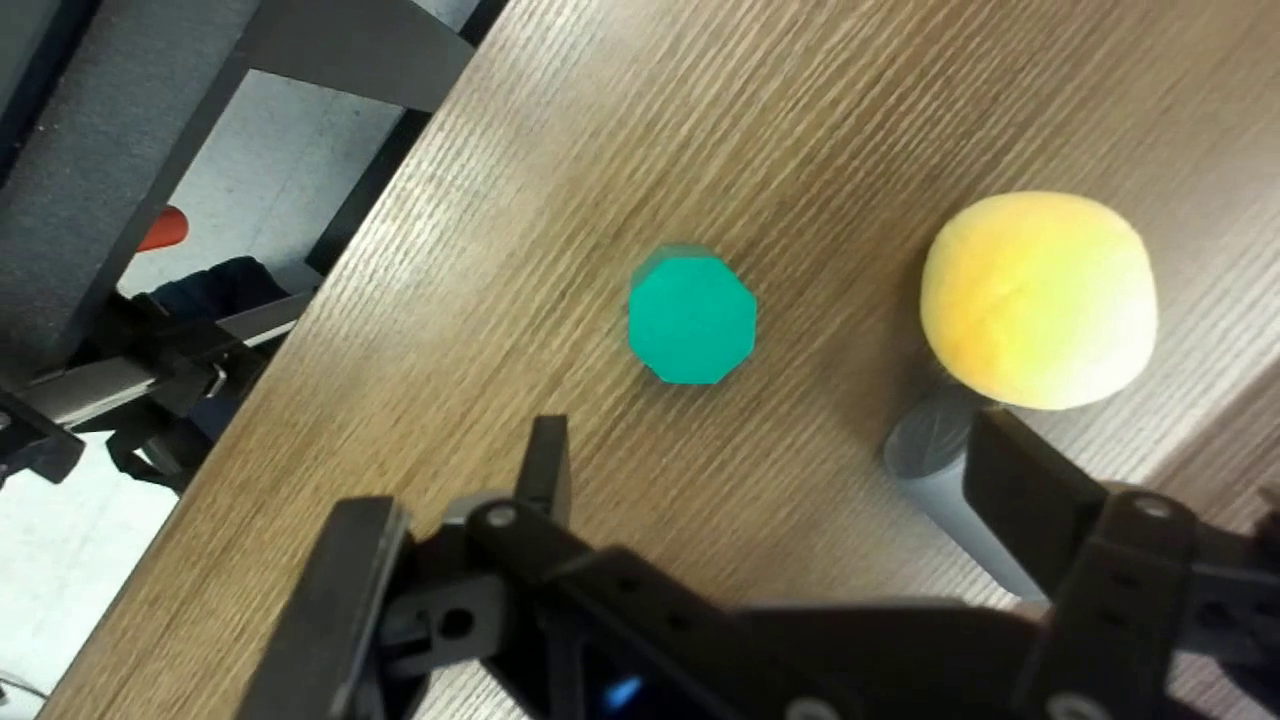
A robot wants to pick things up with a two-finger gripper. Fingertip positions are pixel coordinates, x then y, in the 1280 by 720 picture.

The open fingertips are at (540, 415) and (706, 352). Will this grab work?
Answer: No

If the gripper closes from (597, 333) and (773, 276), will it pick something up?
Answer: Yes

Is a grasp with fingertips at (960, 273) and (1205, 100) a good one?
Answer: No

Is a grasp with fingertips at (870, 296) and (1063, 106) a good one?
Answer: No

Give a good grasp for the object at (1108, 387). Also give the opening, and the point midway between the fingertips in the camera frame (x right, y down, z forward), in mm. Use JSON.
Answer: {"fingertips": [[962, 419], [1077, 160]], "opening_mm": 81, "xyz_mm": [111, -20, 218]}

